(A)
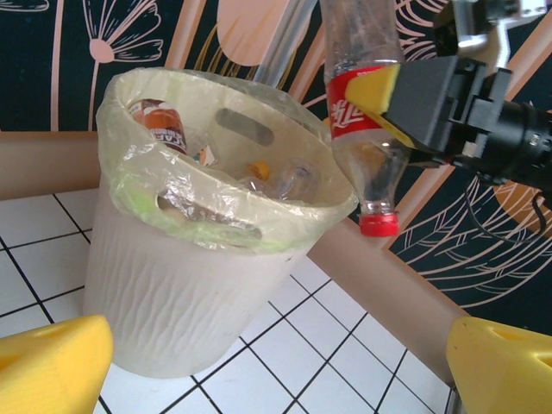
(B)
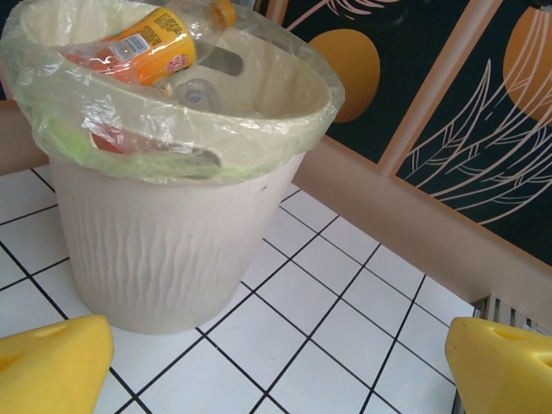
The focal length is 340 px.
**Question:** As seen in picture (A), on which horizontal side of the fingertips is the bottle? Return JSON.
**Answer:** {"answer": "right"}

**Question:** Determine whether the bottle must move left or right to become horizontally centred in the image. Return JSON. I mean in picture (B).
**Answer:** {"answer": "right"}

